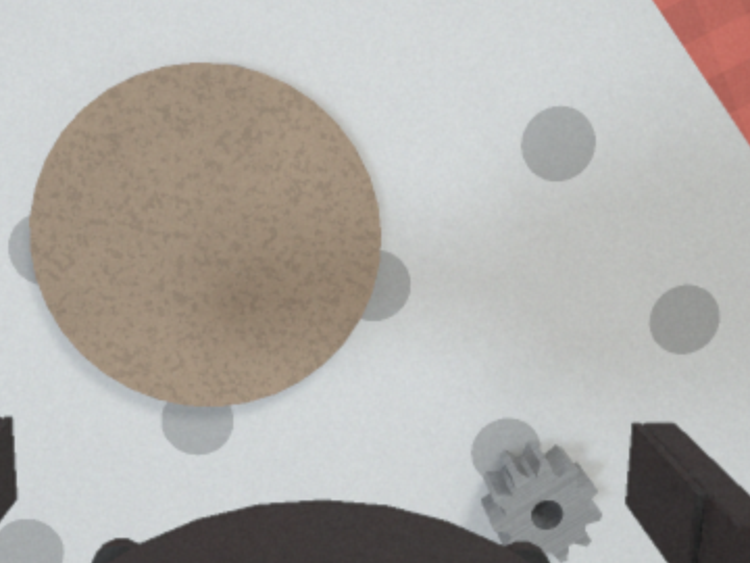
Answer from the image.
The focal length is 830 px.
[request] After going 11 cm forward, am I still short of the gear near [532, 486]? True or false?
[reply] false
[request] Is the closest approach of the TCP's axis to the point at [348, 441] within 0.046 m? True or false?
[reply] true
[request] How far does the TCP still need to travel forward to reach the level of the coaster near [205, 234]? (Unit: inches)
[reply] 3.0 in
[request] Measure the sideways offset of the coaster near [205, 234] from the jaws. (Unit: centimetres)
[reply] left: 3.0 cm
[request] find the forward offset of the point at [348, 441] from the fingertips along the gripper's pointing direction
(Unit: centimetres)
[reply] 8.1 cm
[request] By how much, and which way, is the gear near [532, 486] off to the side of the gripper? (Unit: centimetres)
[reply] right: 5.3 cm
